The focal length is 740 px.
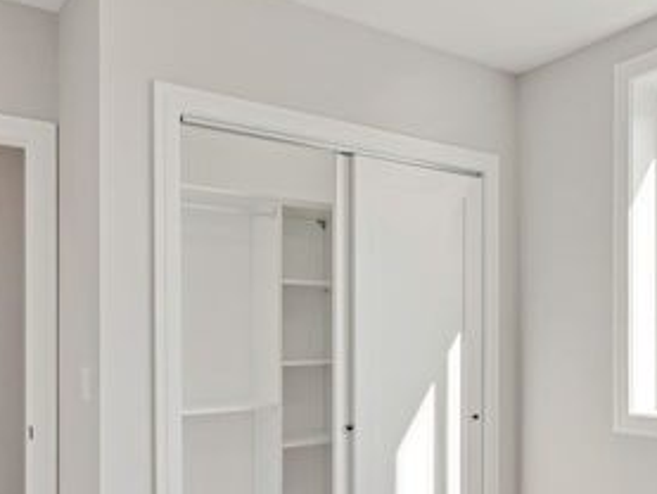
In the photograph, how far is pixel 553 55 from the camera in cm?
355

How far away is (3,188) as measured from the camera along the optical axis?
422 centimetres

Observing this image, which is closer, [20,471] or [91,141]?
[91,141]

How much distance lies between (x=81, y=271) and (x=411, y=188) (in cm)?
142

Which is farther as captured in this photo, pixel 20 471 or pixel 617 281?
pixel 20 471

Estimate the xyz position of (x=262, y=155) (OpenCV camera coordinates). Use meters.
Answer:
(-0.28, -0.40, 3.55)

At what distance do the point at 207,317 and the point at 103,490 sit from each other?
1.13m

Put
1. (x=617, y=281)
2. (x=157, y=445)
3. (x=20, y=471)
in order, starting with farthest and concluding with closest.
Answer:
(x=20, y=471) > (x=617, y=281) > (x=157, y=445)

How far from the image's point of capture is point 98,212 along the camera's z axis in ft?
8.83

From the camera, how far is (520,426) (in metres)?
3.64

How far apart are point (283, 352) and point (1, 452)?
1591mm

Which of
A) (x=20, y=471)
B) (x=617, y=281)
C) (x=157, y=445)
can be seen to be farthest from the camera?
(x=20, y=471)

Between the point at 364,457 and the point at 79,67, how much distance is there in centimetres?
188

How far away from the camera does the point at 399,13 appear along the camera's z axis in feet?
10.5

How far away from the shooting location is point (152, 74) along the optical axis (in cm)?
281

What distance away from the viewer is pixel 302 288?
12.6 ft

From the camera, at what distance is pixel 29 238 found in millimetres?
3186

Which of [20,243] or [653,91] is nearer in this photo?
[653,91]

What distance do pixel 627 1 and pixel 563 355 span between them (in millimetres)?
1573

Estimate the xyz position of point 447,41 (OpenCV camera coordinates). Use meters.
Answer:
(0.56, -0.93, 3.46)

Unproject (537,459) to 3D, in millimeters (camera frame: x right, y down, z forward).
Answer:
(1046, 1064, 3525)

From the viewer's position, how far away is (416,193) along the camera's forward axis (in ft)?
11.2

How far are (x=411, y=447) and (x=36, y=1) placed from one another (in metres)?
2.40
